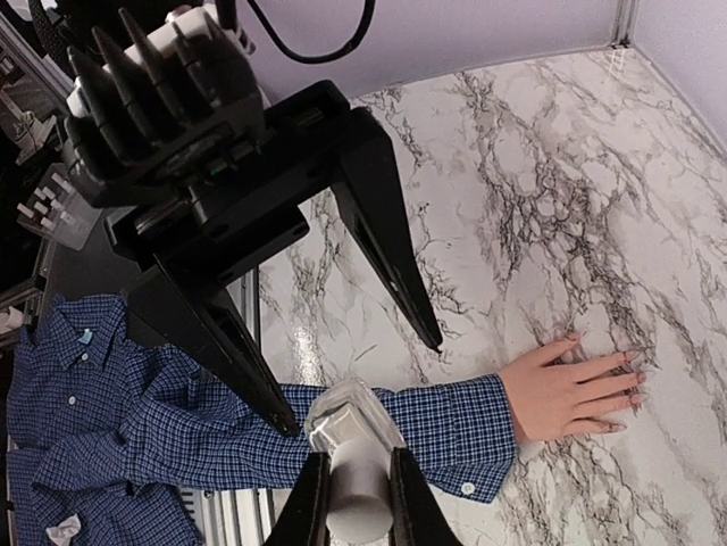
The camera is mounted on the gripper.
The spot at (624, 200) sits 0.402 meters from the camera.
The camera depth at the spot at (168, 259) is 0.139 meters.
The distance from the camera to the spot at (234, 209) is 0.128 meters.
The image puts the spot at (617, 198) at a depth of 0.406 meters.
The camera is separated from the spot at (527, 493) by 0.302 meters.
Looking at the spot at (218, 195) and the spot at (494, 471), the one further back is the spot at (494, 471).
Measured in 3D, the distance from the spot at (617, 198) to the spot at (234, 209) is 0.466 meters.
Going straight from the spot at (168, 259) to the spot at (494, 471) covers 0.313 meters.
